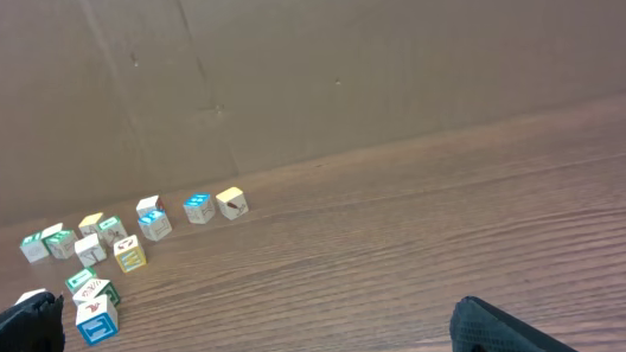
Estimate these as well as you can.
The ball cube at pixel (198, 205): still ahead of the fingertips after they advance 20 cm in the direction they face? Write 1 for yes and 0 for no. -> 1
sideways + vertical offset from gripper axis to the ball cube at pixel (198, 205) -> Left 9.8 cm, then down 18.7 cm.
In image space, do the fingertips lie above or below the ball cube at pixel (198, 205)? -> Below.
